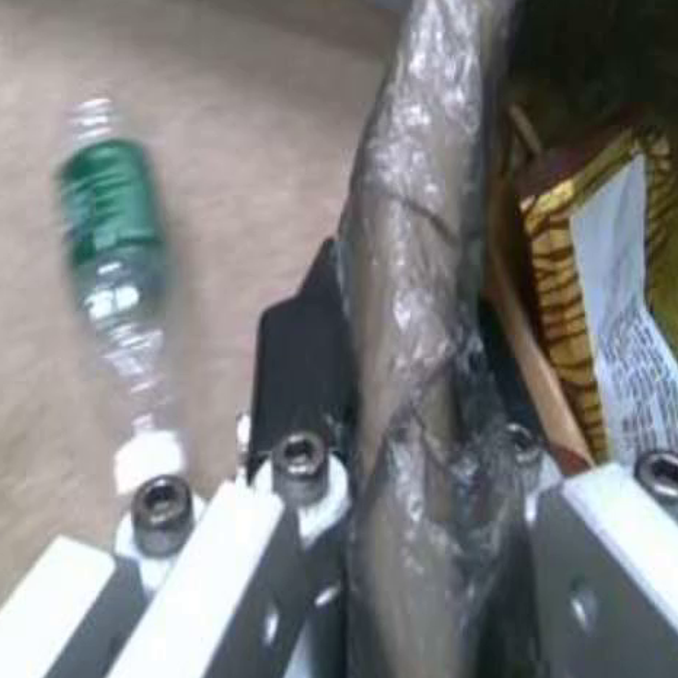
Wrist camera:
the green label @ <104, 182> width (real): 5.4 cm
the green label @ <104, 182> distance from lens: 42.7 cm
